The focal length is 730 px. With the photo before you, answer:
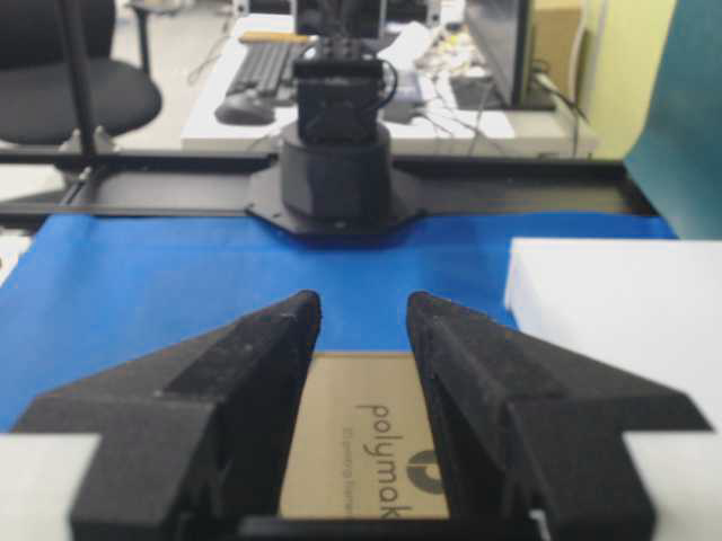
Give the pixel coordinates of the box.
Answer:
(361,452)

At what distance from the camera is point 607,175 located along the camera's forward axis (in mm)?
766
